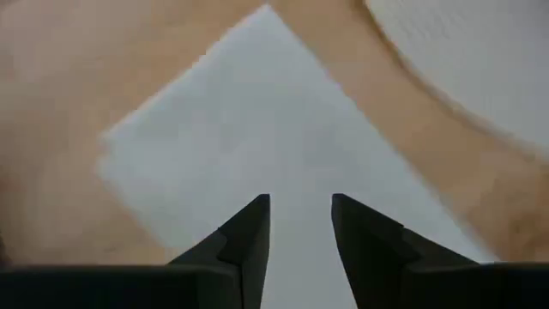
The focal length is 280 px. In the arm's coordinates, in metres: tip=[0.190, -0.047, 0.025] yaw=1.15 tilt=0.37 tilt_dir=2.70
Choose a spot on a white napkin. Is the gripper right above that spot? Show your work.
White napkin: pixel (252, 129)
Where the gripper would land: (295, 194)
Error right in the image ~ -0.023 m
Error up in the image ~ 0.036 m
Image right, in the arm's axes = (cos(yaw), sin(yaw)) = (cos(1.15), sin(1.15)) = (0.408, 0.913)
Image up, in the arm's axes = (-sin(yaw), cos(yaw)) = (-0.913, 0.408)
Move = error right * image right + error up * image up = -0.023 * (0.408, 0.913) + 0.036 * (-0.913, 0.408) = (-0.042, -0.006) m
Goal = tip + move = (0.190, -0.047) + (-0.042, -0.006) = (0.148, -0.053) m
Distance to move = sqrt((-0.042)**2 + (-0.006)**2) = 0.042 m
Lined up (within 0.02 m)? 0.042 >= 0.02, so no
